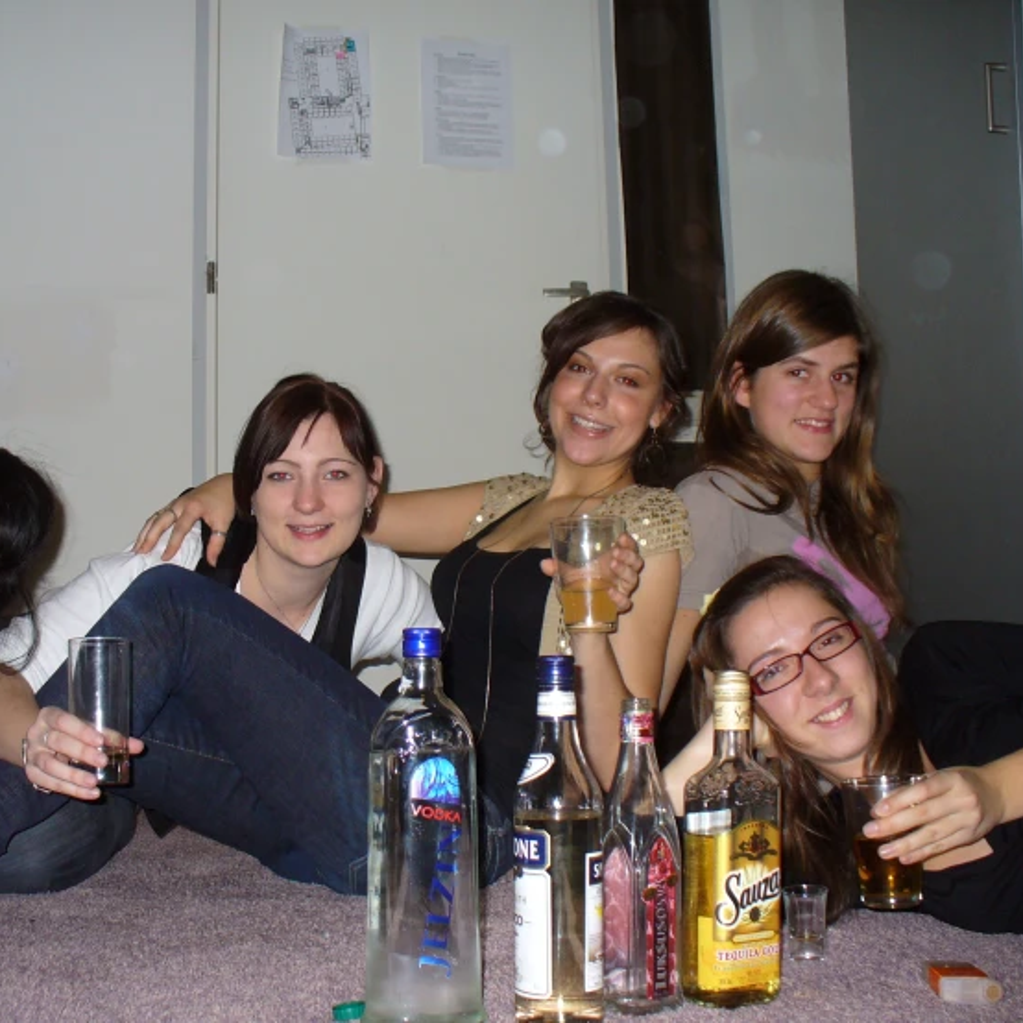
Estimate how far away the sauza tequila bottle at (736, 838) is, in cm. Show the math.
Opposite edges: (732, 669), (730, 1008)
Real size ≈ 32.6 cm
Size in pixels = √((732 − 730)² + (1008 − 669)²) = 339 px
Focal length ≈ 1130 px
Distance from the camera = focal length × real size / size in pixels = 1130 × 32.6 / 339 = 108.7 cm
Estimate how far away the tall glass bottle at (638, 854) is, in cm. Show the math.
Opposite edges: (642, 699), (642, 1013)
Real size ≈ 29.4 cm
Size in pixels = 1013 − 699 = 314 px
Distance from the camera = focal length × real size / size in pixels = 1130 × 29.4 / 314 = 105.8 cm
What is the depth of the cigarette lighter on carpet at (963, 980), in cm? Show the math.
Opposite edges: (927, 979), (1001, 987)
Real size ≈ 8.2 cm
Size in pixels = √((1001 − 927)² + (987 − 979)²) = 74 px
Distance from the camera = focal length × real size / size in pixels = 1130 × 8.2 / 74 = 125.2 cm
